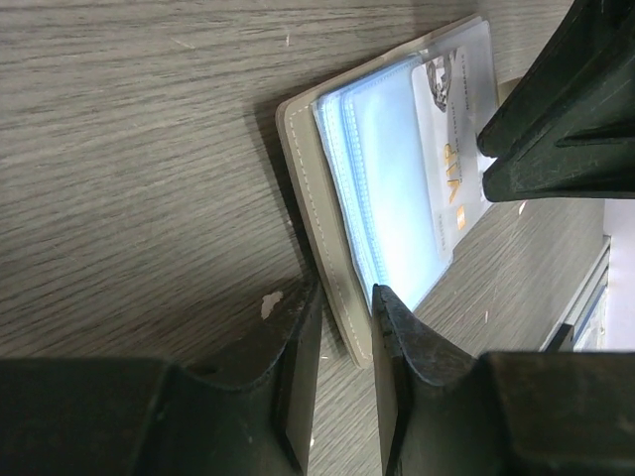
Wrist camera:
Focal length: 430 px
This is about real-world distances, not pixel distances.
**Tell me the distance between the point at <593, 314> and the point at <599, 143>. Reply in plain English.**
The 3D distance between the point at <593, 314> and the point at <599, 143> comes to 465 millimeters.

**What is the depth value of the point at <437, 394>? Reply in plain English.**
As far as I can tell, the point at <437, 394> is 42 millimeters from the camera.

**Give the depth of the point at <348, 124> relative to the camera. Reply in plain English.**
From where the picture was taken, the point at <348, 124> is about 140 millimeters away.

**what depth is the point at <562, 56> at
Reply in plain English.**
From where the picture was taken, the point at <562, 56> is about 177 millimeters away.

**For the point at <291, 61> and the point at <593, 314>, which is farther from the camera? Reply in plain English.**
Between the point at <291, 61> and the point at <593, 314>, the greater distance from the camera belongs to the point at <593, 314>.

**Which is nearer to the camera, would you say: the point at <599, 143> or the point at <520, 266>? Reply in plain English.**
Of the point at <599, 143> and the point at <520, 266>, the one in front from the camera's view is the point at <599, 143>.

